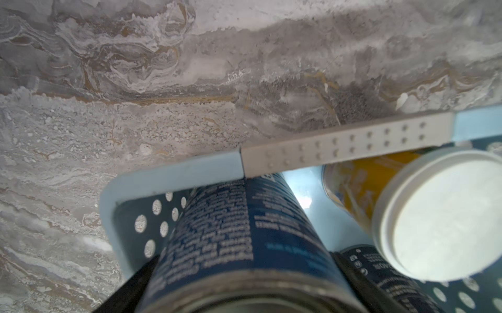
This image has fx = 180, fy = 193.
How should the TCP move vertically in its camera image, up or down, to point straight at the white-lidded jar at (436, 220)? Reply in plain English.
Up from the camera's view.
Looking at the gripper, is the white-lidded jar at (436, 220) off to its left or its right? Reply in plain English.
Should be right.
